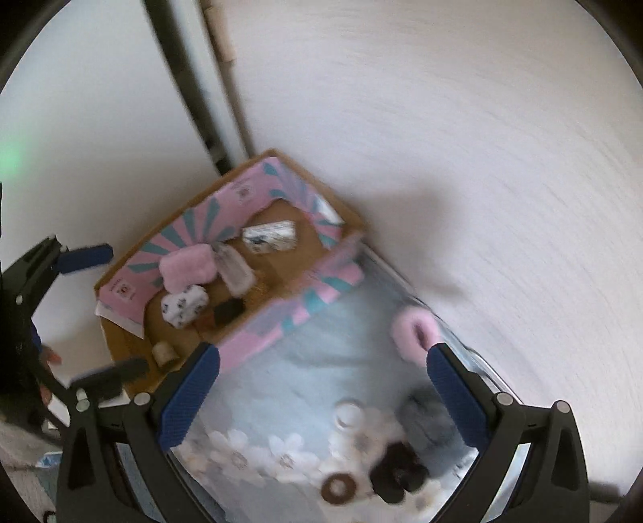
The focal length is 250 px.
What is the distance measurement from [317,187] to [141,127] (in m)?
0.254

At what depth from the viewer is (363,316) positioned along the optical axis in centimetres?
25.9

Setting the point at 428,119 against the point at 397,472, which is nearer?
the point at 428,119

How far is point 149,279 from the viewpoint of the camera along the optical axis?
0.829 feet

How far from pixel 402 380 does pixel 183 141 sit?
0.411 metres

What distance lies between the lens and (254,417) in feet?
0.734

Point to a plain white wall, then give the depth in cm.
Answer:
(482, 161), 10.4 cm

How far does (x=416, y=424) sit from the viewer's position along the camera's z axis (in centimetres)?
21.1

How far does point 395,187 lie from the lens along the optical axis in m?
0.176

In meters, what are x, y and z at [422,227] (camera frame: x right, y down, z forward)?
(0.080, -0.035, 0.183)

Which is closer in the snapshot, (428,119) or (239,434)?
(428,119)

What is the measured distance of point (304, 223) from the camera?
0.303 metres

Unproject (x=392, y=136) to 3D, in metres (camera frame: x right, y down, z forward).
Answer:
(0.047, -0.089, 0.142)

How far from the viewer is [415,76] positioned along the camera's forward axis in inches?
3.74

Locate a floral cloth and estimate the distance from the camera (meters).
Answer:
(257,451), 0.208 meters

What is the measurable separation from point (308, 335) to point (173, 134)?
31.9 centimetres

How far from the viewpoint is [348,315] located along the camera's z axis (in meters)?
0.261

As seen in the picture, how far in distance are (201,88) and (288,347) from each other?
1.113 ft

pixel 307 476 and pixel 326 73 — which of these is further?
pixel 307 476
